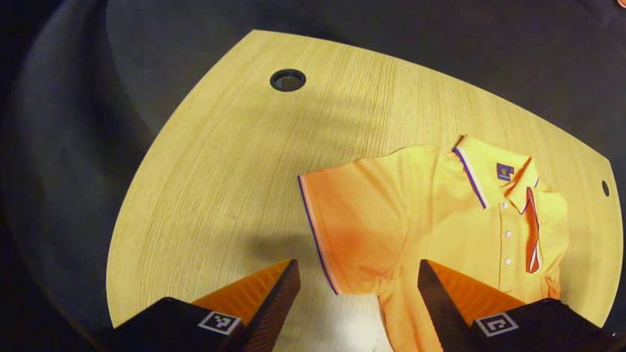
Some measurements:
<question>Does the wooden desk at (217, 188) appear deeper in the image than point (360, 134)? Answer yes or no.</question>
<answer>no</answer>
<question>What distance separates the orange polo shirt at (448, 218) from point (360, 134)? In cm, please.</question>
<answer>17.0 cm</answer>
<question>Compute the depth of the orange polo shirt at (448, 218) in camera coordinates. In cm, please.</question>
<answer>25.5 cm</answer>
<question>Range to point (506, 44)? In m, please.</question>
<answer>0.238 m</answer>
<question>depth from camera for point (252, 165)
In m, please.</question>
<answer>0.282 m</answer>
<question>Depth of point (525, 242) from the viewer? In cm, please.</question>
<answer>23.1 cm</answer>
